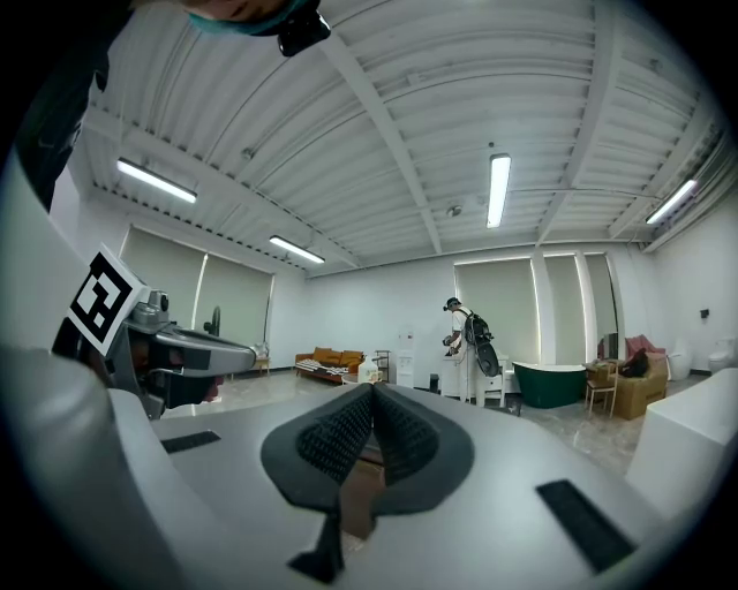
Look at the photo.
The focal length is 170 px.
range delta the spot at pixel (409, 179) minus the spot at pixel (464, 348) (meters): -0.63
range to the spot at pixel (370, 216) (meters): 2.75
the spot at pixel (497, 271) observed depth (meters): 3.21
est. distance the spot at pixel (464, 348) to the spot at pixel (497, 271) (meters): 2.01
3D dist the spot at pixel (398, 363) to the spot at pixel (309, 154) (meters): 3.56
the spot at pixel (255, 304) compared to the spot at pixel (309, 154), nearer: spot at pixel (309, 154)
